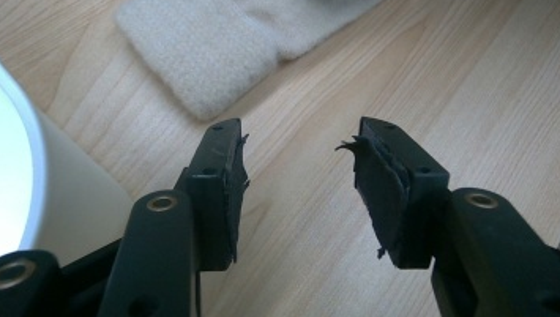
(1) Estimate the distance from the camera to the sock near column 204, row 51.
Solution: 17.4 cm.
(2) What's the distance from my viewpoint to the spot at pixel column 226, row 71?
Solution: 17.3 cm.
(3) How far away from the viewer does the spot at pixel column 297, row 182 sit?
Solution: 16.7 cm.
